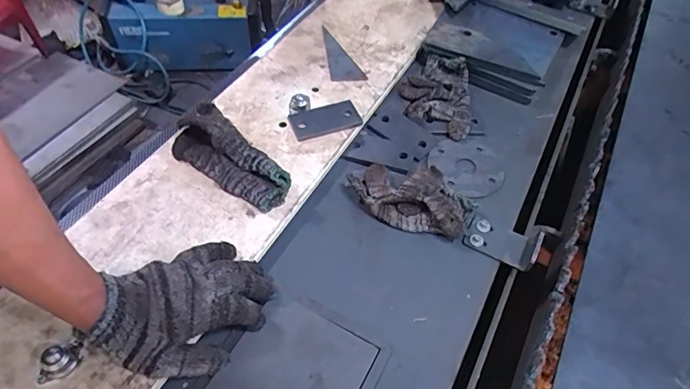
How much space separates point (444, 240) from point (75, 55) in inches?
80.62

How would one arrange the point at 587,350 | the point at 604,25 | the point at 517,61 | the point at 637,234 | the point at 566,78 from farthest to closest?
the point at 604,25, the point at 566,78, the point at 517,61, the point at 637,234, the point at 587,350

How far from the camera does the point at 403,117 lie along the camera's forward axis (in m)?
0.704

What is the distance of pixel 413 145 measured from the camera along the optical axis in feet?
2.210

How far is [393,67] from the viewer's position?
2.535 ft

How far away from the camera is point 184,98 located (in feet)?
6.454

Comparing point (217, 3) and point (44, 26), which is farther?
point (44, 26)

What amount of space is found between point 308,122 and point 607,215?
1.378ft

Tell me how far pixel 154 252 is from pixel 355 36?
0.503 metres

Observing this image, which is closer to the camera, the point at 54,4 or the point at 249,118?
the point at 249,118

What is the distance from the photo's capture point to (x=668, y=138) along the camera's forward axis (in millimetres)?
699

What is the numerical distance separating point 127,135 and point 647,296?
178.0 centimetres

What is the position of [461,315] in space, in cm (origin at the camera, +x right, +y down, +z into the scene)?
(13.4, 13.9, 52.5)

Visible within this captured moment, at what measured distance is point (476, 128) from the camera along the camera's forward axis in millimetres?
703

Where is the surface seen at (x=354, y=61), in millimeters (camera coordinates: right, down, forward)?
(16, -219, 760)

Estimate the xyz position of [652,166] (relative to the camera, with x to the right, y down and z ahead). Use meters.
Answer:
(0.455, -0.041, 0.668)

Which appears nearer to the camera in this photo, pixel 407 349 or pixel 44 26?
pixel 407 349

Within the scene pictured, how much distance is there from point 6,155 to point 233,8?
1801mm

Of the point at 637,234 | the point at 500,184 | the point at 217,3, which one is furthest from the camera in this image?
the point at 217,3

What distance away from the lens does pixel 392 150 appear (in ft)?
2.174

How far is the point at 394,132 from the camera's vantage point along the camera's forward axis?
68.7 centimetres

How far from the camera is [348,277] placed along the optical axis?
54.7 cm

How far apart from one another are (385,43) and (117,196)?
496 millimetres
